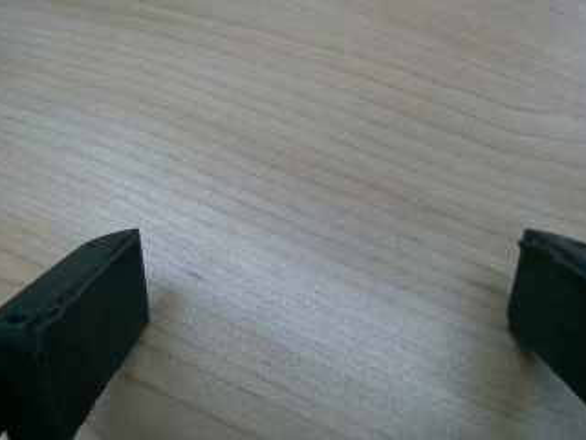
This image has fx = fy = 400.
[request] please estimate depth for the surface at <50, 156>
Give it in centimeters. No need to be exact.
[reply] The depth is 12 centimeters.
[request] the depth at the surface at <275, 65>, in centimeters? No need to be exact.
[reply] Depth: 14 centimeters.
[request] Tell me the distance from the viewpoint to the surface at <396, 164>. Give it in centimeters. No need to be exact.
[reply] The surface at <396, 164> sits about 12 centimeters away.
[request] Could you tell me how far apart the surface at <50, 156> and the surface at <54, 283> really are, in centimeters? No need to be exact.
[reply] 7 centimeters or so.
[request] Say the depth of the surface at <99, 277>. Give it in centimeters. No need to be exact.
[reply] Somewhere near 7 centimeters.
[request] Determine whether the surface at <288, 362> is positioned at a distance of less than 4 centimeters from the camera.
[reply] no
